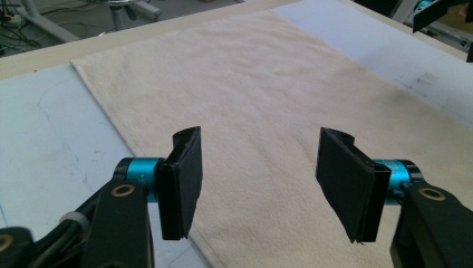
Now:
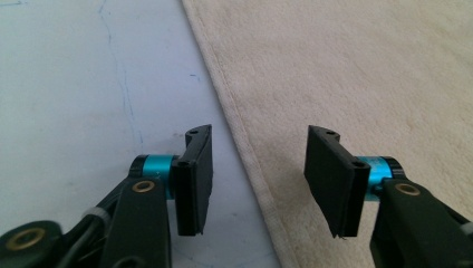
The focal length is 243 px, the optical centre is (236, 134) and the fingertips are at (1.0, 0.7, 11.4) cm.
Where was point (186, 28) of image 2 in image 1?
[93, 101]
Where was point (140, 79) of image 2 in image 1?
[70, 132]
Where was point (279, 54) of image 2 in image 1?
[147, 99]
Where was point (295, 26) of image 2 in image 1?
[155, 83]
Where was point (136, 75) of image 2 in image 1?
[68, 131]
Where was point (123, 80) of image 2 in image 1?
[60, 135]
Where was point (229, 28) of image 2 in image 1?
[116, 94]
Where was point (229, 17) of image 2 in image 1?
[116, 88]
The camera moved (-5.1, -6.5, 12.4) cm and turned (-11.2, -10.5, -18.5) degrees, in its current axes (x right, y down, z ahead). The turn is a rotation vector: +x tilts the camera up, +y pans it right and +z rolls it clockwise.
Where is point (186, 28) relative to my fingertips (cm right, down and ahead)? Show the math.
Same point in image 1: (93, 101)
Lens distortion: small, but the shift is too small to rely on once the turn is undone
Depth: about 14.4 cm
Right of the camera = (x - centre x) * depth / focal length = (186 - 236) * 14.4 / 243 = -3.0 cm
Down from the camera = (y - centre y) * depth / focal length = (28 - 134) * 14.4 / 243 = -6.3 cm
From the fingertips = (right, down, depth) - fingertips = (-3.0, -6.3, 14.4) - (1.0, 0.7, 11.4) = (-4.0, -7.0, 3.0) cm
Would closing now pinch that exact spot? no
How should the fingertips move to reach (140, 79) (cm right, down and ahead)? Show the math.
Same point in image 1: (70, 132)
Lens distortion: small
Corrected for the turn = (70, 132) rotated by (11.2, 10.5, 18.5) degrees = (139, 44)
Disparity in y = 44 - 79 = -35 px
Pixels from centre = 44 - 134 = -90 px
Depth = (focal length * move down - pixels from centre * move ahead) / disparity = (243 * (-6.5) - (-90) * 12.4) / (-35) = (-1579.5 - (-1116)) / (-35) = -463.5 / (-35) = 13.2 cm
Right of the camera = (x - centre x) * depth / focal length = (140 - 236) * 13.2 / 243 = -5.2 cm
Down from the camera = (y - centre y) * depth / focal length = (79 - 134) * 13.2 / 243 = -3.0 cm
From the fingertips = (right, down, depth) - fingertips = (-5.2, -3.0, 13.2) - (1.0, 0.7, 11.4) = (-6.2, -3.7, 1.8) cm
Would closing now pinch that exact spot? no
